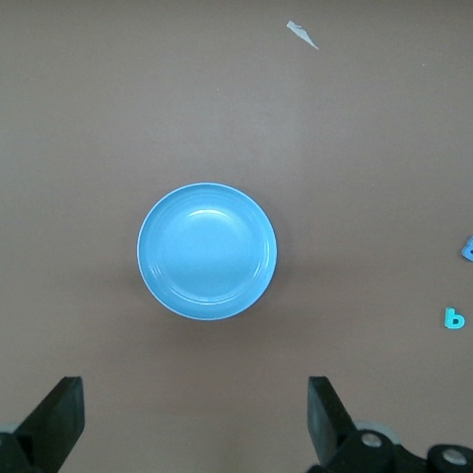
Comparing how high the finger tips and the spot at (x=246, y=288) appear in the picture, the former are lower.
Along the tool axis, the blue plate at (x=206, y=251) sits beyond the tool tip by 0.396 meters.
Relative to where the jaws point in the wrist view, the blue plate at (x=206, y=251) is 0.012 meters up.
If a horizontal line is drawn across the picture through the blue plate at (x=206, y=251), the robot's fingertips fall below it.
